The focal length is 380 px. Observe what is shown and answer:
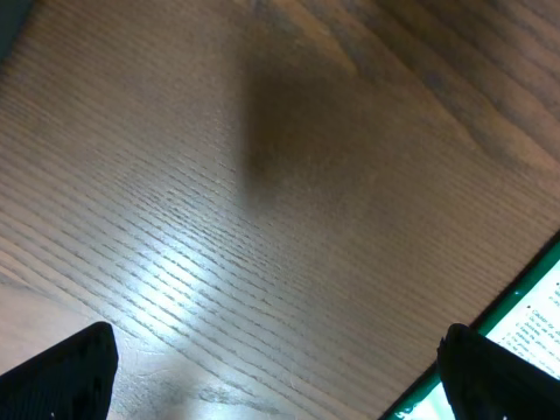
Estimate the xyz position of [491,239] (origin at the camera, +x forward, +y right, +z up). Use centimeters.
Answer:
(20.8, 11.6, -1.6)

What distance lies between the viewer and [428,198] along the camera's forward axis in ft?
0.668

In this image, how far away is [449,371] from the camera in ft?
0.299

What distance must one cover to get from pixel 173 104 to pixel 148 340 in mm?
130

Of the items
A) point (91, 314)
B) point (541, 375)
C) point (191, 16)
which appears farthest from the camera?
point (91, 314)

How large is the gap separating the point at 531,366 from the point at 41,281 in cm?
22.2

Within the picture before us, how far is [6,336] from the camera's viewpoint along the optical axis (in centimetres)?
20.8

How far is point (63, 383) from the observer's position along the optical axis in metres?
0.073

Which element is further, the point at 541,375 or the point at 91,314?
the point at 91,314

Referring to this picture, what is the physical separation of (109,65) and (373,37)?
0.438 ft

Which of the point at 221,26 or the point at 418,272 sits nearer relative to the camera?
the point at 221,26

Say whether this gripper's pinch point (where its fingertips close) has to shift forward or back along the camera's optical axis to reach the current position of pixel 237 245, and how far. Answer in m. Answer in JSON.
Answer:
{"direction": "forward", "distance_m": 0.109}

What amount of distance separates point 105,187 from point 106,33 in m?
0.077

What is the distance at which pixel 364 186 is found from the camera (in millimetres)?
201

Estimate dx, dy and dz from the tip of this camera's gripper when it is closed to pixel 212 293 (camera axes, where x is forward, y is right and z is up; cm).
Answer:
(11.3, -3.5, -1.2)

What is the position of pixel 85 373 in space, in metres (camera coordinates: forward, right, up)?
(0.081, -0.042, -0.036)

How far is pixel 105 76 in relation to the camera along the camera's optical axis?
0.618 feet

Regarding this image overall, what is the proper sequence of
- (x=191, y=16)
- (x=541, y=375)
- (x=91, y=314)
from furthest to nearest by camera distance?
(x=91, y=314), (x=191, y=16), (x=541, y=375)

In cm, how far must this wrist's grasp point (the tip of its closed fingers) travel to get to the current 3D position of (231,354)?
13.0

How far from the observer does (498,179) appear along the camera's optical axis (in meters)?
0.203

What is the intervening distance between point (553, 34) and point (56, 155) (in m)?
0.262

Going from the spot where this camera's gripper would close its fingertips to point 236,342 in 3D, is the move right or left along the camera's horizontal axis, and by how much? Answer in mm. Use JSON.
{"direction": "left", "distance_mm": 23}

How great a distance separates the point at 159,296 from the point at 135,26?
0.140 metres

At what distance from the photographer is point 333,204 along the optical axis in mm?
202

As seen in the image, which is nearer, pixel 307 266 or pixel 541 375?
pixel 541 375

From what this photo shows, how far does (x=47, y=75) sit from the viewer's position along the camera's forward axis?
0.187 meters

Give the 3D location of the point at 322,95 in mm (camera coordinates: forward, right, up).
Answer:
(193, 22, 59)
